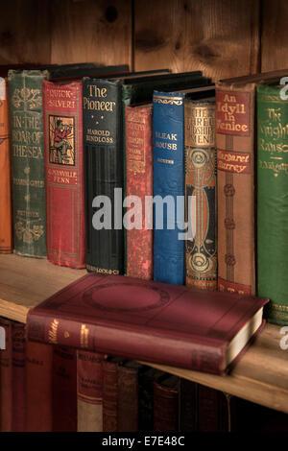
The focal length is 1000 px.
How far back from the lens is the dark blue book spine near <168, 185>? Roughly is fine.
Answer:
945 millimetres
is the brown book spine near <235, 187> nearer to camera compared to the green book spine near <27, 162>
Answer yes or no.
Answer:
yes
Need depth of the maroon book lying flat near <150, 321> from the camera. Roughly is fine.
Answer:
868 millimetres
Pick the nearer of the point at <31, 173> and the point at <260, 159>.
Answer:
the point at <260, 159>
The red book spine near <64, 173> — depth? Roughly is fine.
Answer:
1007 millimetres
